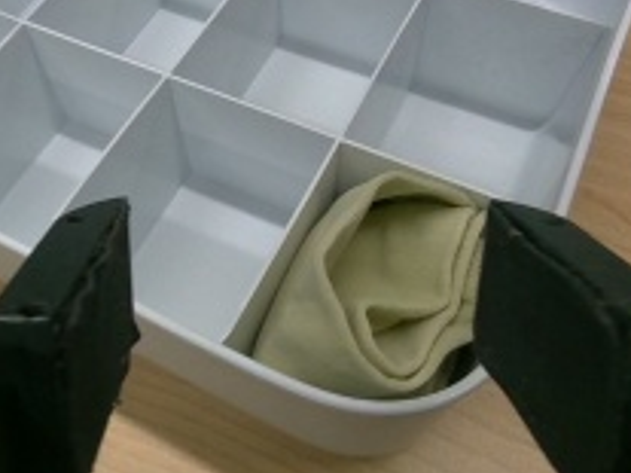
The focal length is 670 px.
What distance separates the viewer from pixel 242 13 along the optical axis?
0.791 feet

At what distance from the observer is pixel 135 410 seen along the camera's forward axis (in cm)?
21.4

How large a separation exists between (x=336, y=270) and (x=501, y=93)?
119 mm

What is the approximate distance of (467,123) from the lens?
0.875 ft

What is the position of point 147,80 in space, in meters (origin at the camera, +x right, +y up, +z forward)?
(-0.057, 0.053, 0.218)

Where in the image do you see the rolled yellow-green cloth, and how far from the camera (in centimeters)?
[382, 282], 18.2 centimeters

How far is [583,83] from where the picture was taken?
20.8 centimetres

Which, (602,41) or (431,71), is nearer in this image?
(602,41)

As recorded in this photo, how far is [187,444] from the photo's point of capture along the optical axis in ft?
0.688

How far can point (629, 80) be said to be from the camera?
0.283 metres

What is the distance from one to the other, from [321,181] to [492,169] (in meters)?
0.088

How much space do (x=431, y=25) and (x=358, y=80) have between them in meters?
0.041

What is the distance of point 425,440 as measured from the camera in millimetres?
212

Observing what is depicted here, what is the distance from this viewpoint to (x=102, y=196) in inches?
7.97

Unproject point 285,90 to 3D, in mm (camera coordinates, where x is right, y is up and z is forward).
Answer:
(-13, 62, 276)

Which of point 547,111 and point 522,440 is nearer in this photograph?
point 522,440

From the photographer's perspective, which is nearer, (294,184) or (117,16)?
(294,184)

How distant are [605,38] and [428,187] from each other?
3.14 inches
